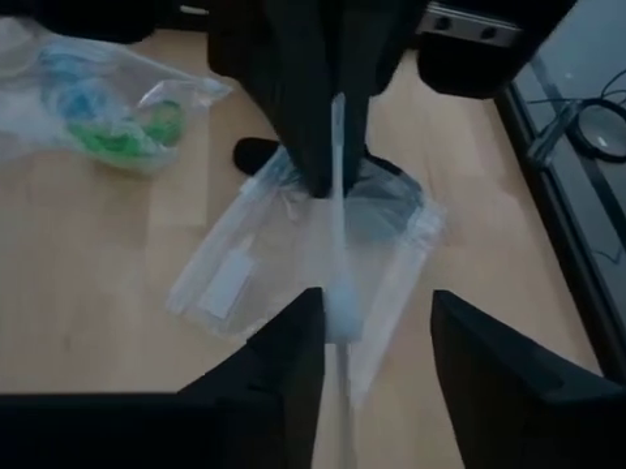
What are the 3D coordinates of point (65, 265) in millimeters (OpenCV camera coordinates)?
(-170, 21, 301)

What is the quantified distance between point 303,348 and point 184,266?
25.6cm

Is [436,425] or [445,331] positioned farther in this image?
[436,425]

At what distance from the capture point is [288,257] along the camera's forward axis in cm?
32.7

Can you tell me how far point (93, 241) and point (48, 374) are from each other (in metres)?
0.093

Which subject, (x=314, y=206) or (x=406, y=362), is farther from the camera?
(x=314, y=206)

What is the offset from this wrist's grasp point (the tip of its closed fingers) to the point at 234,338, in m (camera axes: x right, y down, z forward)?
(-0.070, 0.052, 0.185)

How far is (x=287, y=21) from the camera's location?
12.3 cm

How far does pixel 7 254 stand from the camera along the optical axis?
0.980 ft

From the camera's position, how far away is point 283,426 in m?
0.062

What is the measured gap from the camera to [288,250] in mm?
330

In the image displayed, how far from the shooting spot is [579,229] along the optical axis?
0.361m

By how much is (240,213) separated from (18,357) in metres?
0.170

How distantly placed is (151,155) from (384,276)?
0.200 m

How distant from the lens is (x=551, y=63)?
1732mm

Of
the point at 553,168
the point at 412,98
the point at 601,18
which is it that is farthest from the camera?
the point at 601,18

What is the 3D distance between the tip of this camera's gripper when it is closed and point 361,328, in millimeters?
215

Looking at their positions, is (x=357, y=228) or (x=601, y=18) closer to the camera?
(x=357, y=228)

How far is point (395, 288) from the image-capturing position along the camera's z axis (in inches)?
12.97

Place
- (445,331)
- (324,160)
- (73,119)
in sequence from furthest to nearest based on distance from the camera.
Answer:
(73,119)
(324,160)
(445,331)

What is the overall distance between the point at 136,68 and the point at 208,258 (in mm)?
205

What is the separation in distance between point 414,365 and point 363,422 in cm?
5.5

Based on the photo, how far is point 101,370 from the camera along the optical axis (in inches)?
10.71

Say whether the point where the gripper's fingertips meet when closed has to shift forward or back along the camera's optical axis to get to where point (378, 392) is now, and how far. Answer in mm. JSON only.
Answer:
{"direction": "forward", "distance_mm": 181}

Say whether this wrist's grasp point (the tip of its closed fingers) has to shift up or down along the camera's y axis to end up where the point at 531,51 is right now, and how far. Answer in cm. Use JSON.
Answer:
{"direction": "up", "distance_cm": 9.4}

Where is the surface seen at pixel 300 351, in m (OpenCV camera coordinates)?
(-0.002, 0.020, 0.072)

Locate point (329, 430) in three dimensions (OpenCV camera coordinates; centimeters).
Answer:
(1.1, 12.7, 27.4)
